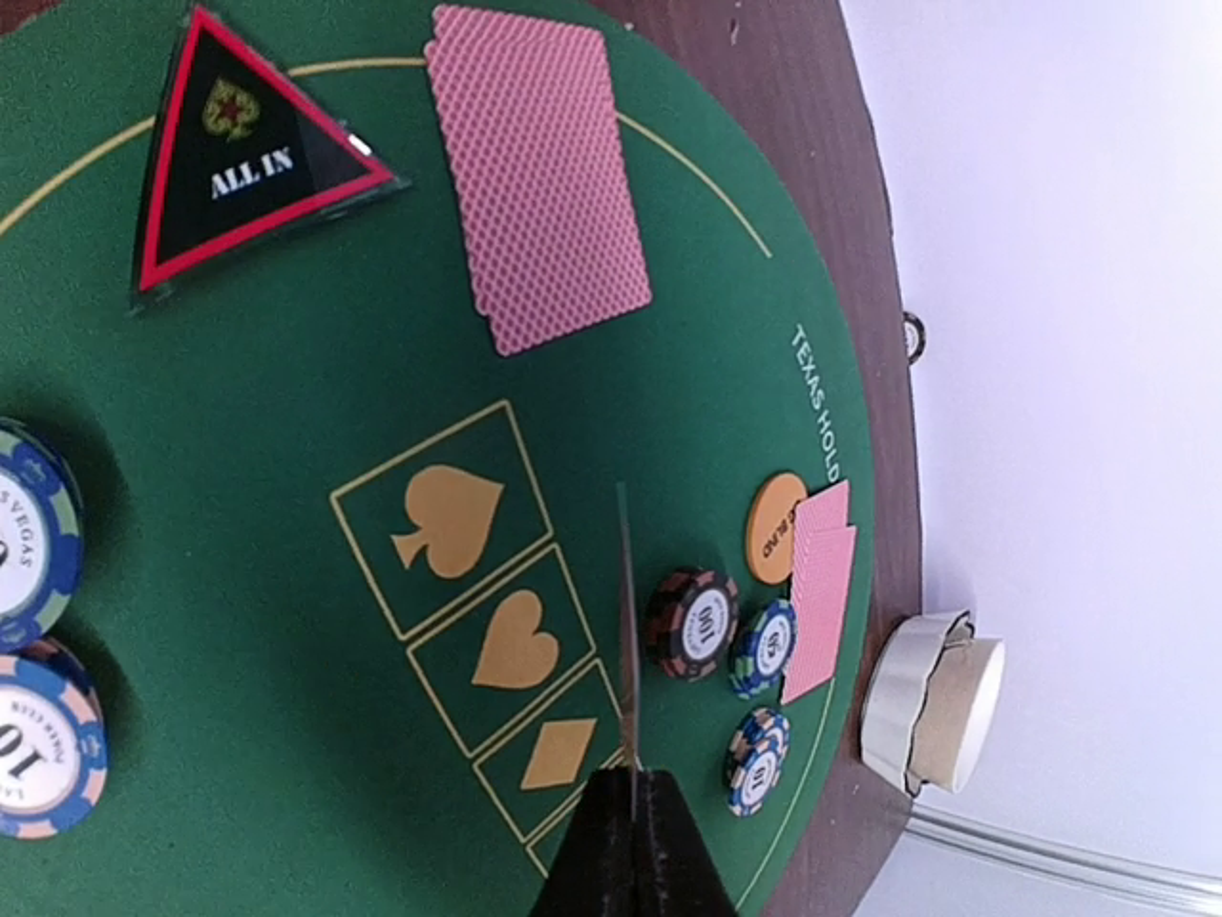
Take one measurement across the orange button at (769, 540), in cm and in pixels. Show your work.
True span: about 4.8 cm
Edges: (761, 581), (785, 471)
Apparent span = sqrt((785 - 761)^2 + (581 - 471)^2) = 113 px
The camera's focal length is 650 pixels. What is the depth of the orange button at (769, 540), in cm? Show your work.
Distance = focal length * true span / apparent span = 650 * 4.8 / 113 = 27.6 cm
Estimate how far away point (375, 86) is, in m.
0.132
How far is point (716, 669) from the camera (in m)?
0.256
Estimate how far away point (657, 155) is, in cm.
20.5
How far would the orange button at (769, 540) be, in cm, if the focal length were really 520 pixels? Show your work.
Distance = focal length * true span / apparent span = 520 * 4.8 / 113 = 22.1 cm
